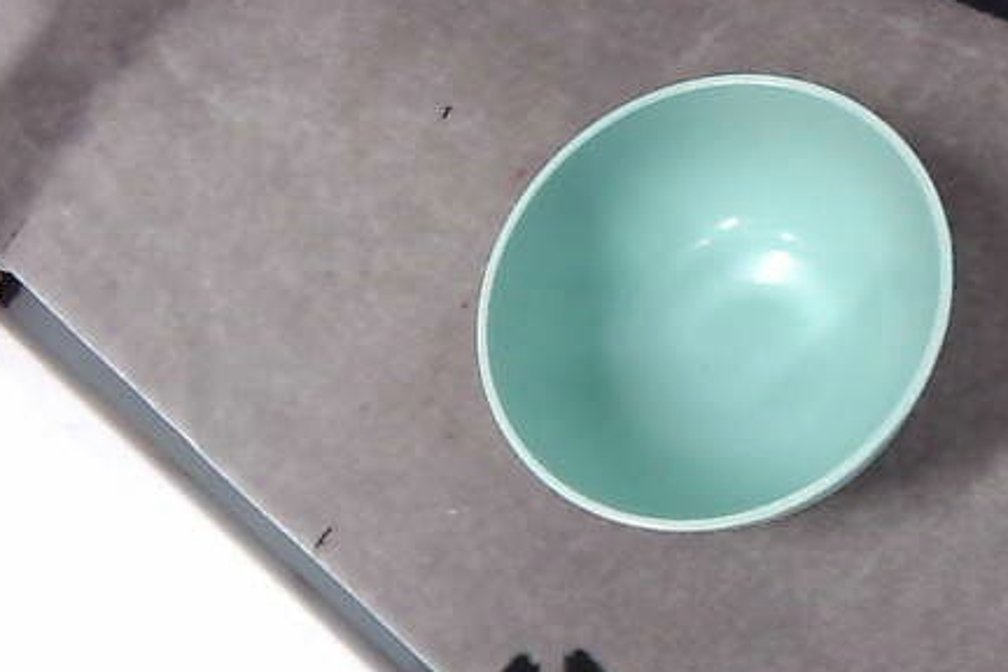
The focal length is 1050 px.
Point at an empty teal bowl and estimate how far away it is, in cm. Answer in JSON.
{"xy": [715, 299], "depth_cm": 31.2}
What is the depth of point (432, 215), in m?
0.367
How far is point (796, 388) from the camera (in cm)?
29.6
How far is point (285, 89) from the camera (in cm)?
41.1
